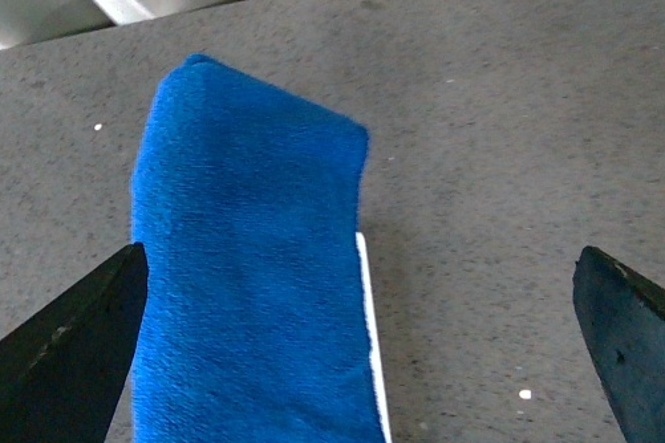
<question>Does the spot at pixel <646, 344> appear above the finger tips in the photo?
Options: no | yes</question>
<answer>no</answer>
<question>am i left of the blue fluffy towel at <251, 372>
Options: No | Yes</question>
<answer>No</answer>
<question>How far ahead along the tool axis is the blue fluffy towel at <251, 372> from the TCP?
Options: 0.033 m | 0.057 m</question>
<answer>0.057 m</answer>
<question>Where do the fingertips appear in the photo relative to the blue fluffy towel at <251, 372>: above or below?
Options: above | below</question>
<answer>above</answer>
